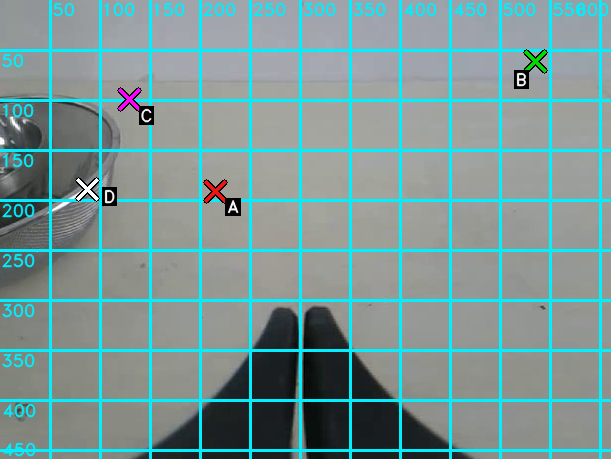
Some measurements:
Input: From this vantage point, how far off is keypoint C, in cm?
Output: 61.3 cm.
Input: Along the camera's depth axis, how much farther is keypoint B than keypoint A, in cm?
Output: 18.0 cm.
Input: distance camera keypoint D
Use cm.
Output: 31.8 cm.
